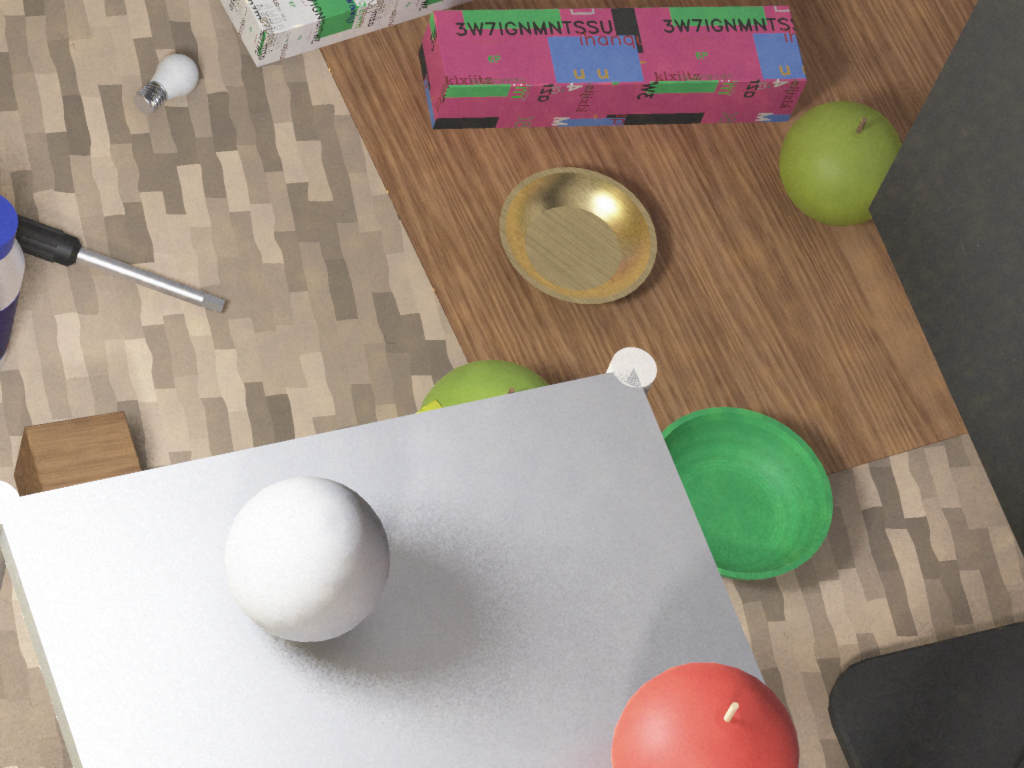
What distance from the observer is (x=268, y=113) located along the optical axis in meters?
1.957

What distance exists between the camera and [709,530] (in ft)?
6.185

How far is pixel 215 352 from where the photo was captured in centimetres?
188.3

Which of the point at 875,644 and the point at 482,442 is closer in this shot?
the point at 482,442

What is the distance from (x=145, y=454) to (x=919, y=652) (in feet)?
1.194

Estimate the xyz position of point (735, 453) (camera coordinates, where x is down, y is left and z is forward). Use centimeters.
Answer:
(3.2, -10.4, 190.5)

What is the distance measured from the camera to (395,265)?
75.92 inches

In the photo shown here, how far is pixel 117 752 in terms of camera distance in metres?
1.412

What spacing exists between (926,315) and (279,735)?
0.536 meters

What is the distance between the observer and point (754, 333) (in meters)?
1.951

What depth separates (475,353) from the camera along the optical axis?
6.272ft

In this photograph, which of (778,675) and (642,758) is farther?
(778,675)

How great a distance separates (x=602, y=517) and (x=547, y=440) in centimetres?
3.6

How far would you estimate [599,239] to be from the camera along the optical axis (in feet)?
6.413

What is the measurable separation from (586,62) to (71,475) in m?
0.350

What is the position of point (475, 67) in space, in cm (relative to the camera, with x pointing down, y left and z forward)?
(-15.1, 1.7, 194.9)

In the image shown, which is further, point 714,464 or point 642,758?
point 714,464
